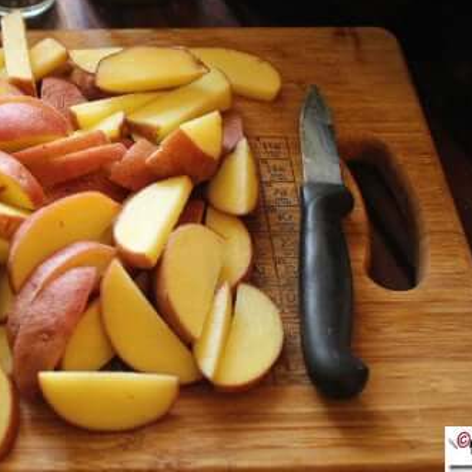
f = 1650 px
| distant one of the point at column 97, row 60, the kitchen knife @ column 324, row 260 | The point at column 97, row 60. |
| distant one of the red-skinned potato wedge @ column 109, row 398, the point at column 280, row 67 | The point at column 280, row 67. |
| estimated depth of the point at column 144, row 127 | 916 mm. |
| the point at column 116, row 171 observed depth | 876 mm. |
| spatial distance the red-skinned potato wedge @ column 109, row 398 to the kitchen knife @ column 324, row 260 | 131 mm. |
